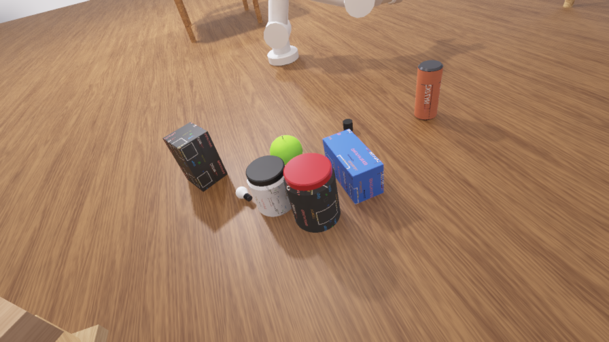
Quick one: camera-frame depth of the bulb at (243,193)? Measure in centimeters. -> 63.2
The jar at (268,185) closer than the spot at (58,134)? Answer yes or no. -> Yes
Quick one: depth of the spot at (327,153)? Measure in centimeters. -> 63.3
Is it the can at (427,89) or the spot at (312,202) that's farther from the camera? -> can at (427,89)
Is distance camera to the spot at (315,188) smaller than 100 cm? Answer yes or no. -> Yes
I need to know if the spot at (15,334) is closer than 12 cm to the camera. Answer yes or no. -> No
